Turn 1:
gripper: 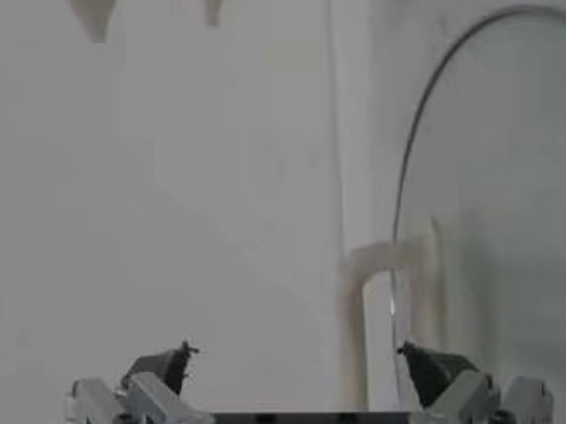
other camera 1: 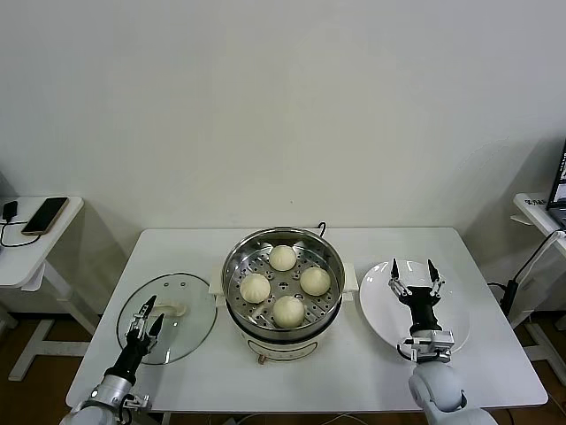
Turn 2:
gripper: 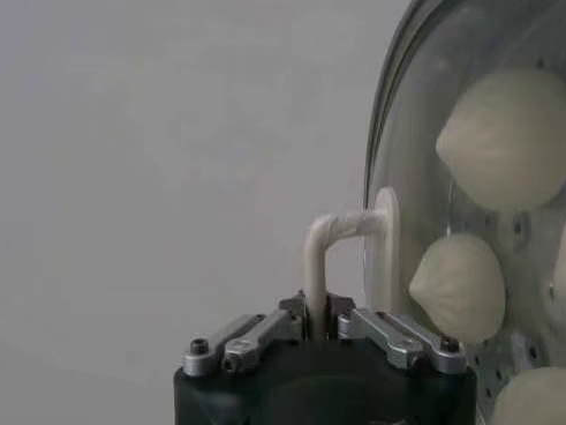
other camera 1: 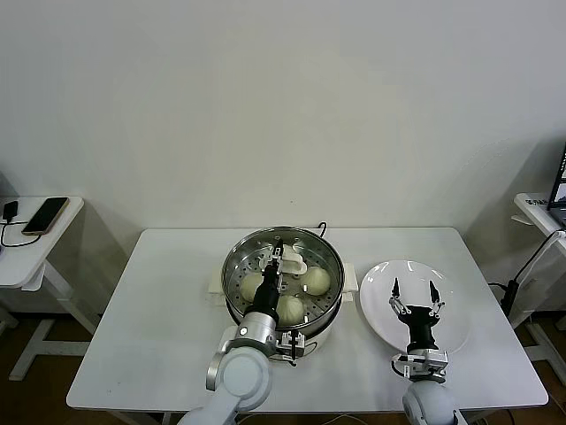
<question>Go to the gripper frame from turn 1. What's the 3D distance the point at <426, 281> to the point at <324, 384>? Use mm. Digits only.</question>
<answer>308</answer>
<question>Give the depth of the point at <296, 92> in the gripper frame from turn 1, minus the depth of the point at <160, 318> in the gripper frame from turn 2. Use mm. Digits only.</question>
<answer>122</answer>
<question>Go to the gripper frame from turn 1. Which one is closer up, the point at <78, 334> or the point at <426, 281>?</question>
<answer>point at <426, 281></answer>
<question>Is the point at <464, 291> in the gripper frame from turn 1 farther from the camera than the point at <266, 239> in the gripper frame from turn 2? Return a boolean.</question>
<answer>False</answer>
